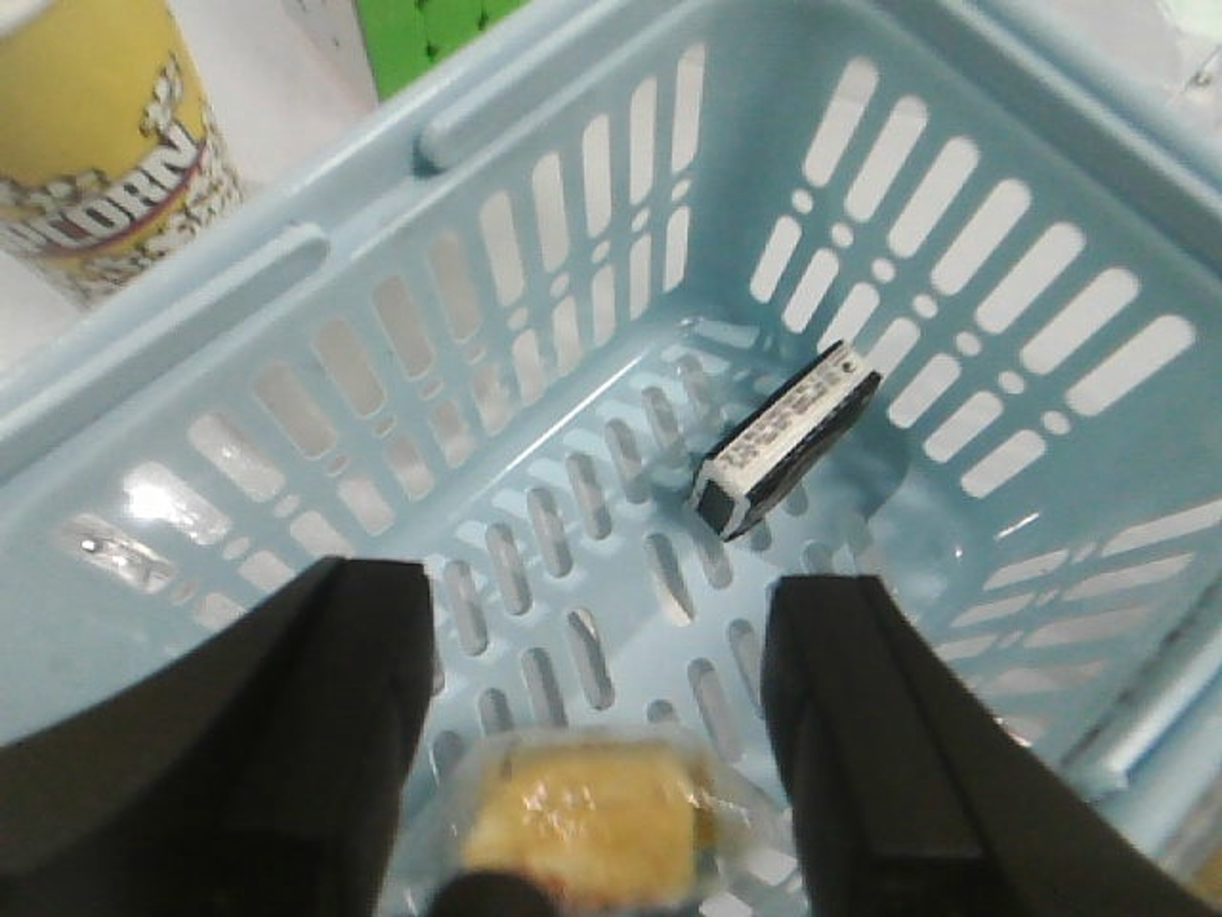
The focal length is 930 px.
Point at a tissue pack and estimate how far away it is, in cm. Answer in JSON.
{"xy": [789, 436], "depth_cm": 33.8}
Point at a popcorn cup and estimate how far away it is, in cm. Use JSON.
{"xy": [105, 146], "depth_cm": 30.5}
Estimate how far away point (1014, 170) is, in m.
0.262
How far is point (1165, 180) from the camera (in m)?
0.235
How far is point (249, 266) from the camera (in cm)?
21.9
